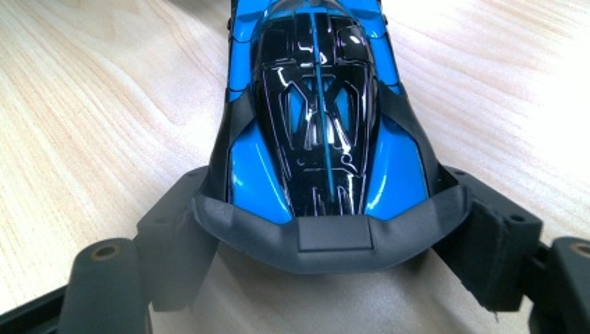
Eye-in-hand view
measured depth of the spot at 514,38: 15.1 cm
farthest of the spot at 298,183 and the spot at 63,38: the spot at 63,38
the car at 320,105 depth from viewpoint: 7.9 cm
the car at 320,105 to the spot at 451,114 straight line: 7.7 cm
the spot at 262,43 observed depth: 9.0 cm
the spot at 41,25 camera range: 16.4 cm
